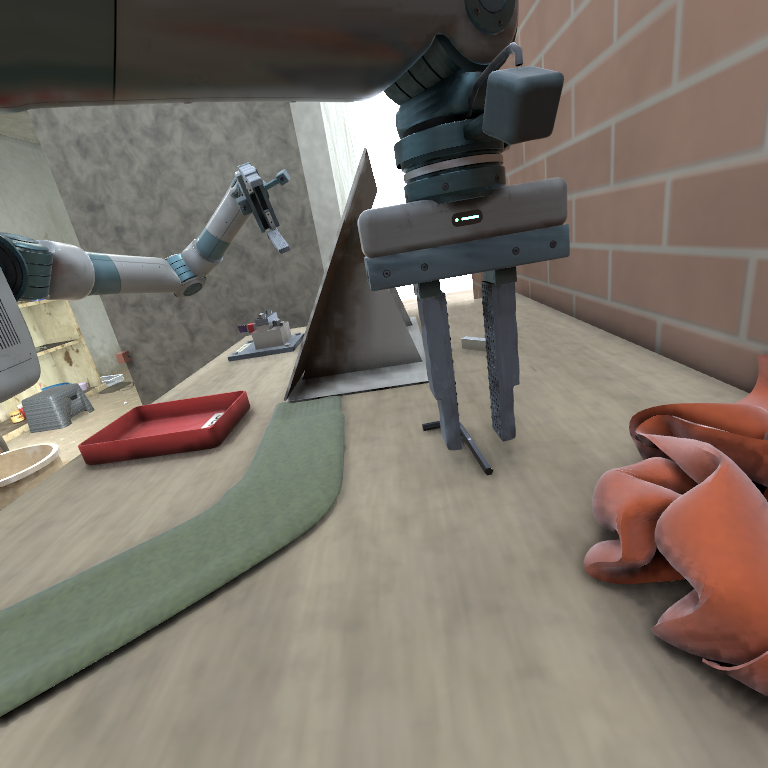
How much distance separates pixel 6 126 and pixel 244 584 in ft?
18.79

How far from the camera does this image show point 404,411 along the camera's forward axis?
0.44 m

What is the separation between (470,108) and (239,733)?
0.31 m

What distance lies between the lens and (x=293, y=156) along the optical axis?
1.42m

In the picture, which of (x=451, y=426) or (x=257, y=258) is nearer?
(x=451, y=426)

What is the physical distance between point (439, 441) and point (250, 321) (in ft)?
4.64

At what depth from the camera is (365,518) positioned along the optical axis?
28.0cm

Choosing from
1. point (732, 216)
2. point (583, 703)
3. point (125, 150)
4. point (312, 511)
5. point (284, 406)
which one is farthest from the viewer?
point (125, 150)

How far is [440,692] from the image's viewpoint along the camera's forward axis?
16.7 cm

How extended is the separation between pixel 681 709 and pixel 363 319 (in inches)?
19.03

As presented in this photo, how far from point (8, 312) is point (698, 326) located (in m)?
0.96

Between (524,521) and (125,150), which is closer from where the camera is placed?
(524,521)

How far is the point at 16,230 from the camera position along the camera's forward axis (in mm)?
4101

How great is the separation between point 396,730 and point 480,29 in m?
0.32

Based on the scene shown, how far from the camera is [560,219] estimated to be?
25.3 centimetres

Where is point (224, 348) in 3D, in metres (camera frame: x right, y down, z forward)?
(-0.645, -0.143, 1.658)

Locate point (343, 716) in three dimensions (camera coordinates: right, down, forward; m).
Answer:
(-0.016, 0.134, 0.165)

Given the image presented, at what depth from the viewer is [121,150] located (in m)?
1.42

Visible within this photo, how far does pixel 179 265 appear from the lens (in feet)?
3.74

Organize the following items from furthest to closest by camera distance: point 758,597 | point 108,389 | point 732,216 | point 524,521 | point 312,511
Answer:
point 108,389 → point 732,216 → point 312,511 → point 524,521 → point 758,597

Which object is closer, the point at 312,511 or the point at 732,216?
the point at 312,511

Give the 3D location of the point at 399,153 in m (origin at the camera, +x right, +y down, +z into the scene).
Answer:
(0.009, -0.139, 0.247)

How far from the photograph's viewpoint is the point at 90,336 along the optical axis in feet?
15.96
